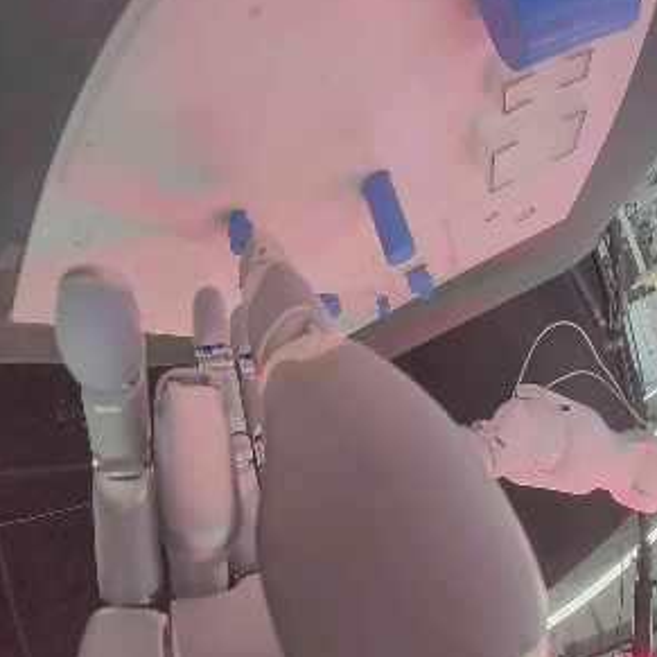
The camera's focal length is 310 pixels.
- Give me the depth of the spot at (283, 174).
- Around 14.1 cm
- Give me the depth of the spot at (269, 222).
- Around 16.4 cm
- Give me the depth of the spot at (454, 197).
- Around 21.4 cm
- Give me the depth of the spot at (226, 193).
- Around 13.4 cm
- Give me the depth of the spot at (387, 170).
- Around 15.8 cm
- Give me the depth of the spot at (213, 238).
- Around 15.4 cm
